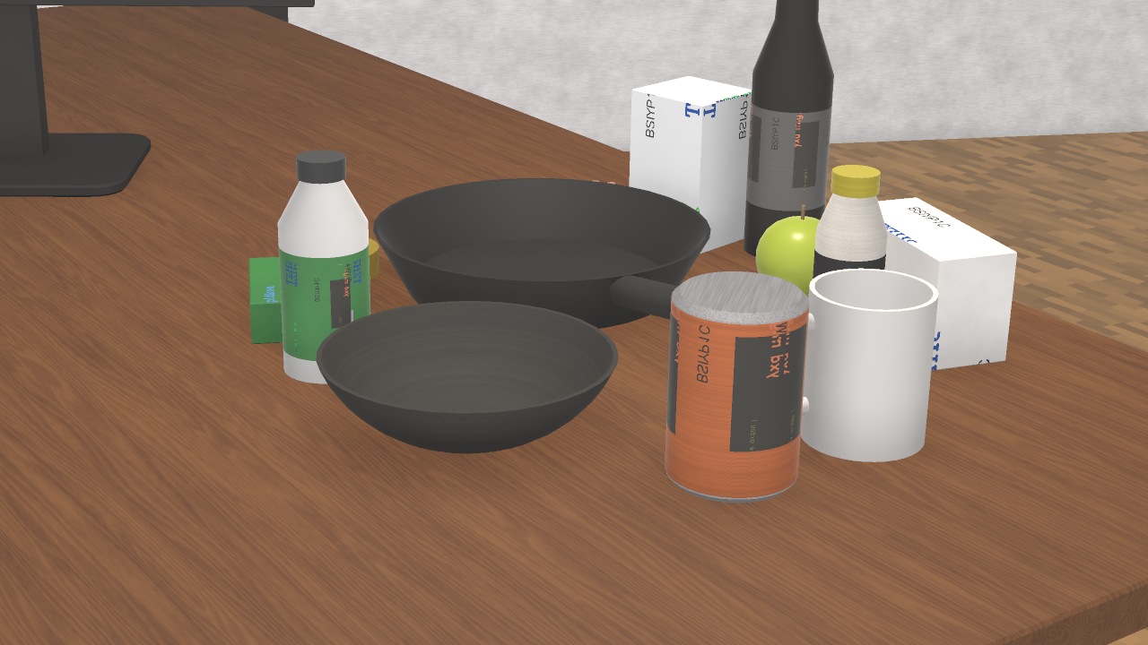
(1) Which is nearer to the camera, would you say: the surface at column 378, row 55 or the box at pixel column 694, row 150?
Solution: box at pixel column 694, row 150
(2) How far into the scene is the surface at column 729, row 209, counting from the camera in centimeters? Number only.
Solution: 138
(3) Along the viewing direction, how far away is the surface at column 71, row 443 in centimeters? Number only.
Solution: 103
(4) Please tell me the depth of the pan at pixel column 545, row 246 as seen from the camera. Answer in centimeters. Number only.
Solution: 137
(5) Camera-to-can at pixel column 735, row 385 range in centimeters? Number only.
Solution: 95
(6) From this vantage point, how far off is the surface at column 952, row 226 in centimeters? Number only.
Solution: 120
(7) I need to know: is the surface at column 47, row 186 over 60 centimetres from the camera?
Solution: Yes
